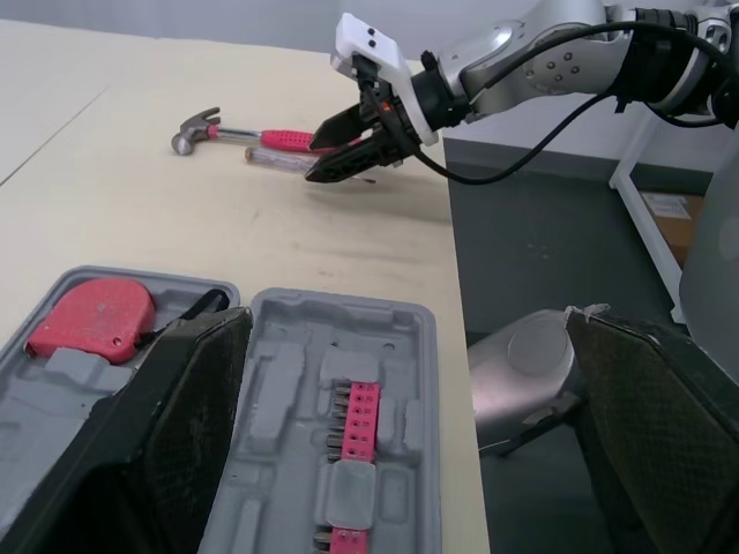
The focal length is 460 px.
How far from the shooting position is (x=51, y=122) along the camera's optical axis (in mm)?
444

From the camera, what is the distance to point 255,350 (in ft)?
0.89

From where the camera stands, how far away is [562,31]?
0.955 feet

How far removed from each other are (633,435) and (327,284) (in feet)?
0.86

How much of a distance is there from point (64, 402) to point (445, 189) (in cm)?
32.5

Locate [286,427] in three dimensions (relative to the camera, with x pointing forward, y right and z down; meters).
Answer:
(0.242, -0.045, 0.078)

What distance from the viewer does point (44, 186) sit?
37.7 centimetres

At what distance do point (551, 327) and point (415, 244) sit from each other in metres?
0.14

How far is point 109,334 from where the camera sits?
26.4 cm

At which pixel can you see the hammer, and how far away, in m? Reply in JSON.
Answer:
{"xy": [232, 133], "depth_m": 0.438}

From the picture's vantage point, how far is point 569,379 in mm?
360

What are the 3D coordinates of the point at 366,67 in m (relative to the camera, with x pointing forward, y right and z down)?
(0.317, -0.004, -0.149)

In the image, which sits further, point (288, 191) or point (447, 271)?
point (288, 191)

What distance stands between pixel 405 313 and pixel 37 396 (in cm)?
21.1

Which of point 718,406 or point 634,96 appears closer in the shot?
point 718,406

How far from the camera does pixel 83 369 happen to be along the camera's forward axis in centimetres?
25.0

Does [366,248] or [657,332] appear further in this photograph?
[366,248]

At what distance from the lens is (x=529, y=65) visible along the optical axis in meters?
0.32
